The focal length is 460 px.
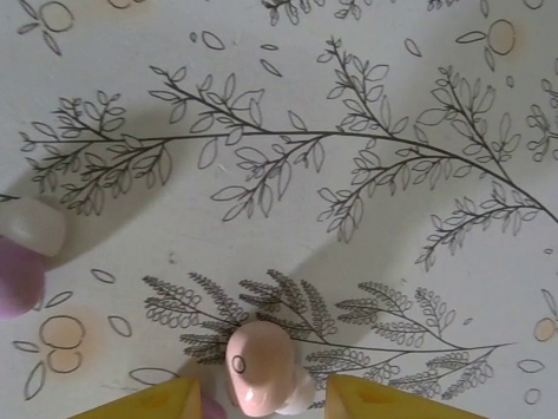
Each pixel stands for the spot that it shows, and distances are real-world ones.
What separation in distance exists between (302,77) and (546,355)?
119 mm

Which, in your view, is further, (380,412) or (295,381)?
(295,381)

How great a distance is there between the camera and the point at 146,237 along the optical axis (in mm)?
100

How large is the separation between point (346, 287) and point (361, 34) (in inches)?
2.44

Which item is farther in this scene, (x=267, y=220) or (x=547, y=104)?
(x=547, y=104)

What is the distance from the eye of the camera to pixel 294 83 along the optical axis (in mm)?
107

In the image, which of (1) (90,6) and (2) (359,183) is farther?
(2) (359,183)

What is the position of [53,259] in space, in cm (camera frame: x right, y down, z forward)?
(-4.7, 1.0, 9.3)

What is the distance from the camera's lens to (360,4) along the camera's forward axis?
4.31 inches

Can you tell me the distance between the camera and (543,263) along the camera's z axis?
0.142m

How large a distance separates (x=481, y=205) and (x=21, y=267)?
11.5 centimetres

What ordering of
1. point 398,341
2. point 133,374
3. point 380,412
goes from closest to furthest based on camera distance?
point 380,412 → point 133,374 → point 398,341

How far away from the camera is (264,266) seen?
0.110 metres

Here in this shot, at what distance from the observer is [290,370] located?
10.8 centimetres

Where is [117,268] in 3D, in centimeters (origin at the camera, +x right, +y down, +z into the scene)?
(-3.5, 1.3, 9.8)

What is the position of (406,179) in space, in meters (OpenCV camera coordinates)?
(0.033, -0.008, 0.121)

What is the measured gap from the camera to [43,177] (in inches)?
3.57

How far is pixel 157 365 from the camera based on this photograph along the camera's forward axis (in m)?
0.104

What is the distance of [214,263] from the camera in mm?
106

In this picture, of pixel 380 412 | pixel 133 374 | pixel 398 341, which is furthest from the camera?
pixel 398 341

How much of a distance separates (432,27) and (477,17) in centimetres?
1.4

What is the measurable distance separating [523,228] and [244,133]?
0.292 feet
